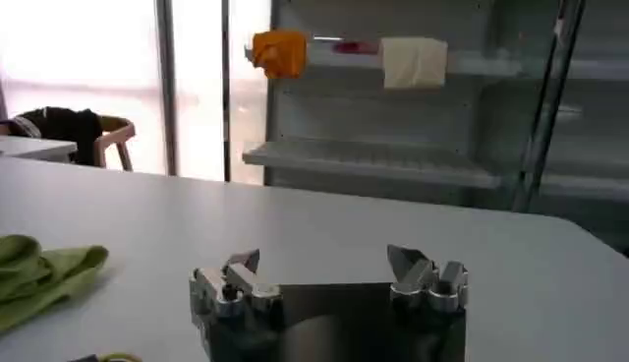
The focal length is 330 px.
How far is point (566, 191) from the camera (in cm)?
104.9
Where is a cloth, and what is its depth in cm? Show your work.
Pixel: (414, 55)
Opposite edges: (383, 62), (446, 62)
Size in pixels = 446 − 383 = 63 px
Physical size ≈ 19.5 cm
Depth = focal length × physical size ÷ size in pixels = 330 × 19.5 ÷ 63 = 102.1 cm
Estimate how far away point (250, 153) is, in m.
1.22
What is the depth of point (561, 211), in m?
1.39
